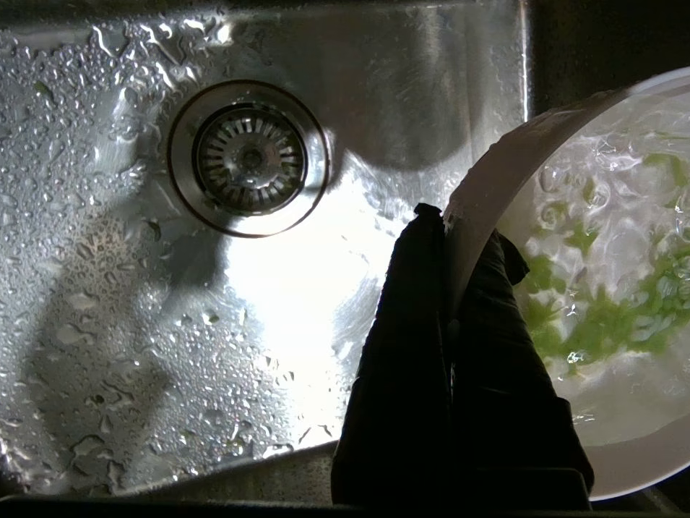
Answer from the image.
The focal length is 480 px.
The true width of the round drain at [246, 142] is 11.1cm.
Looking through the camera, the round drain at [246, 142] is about 34.0cm away.
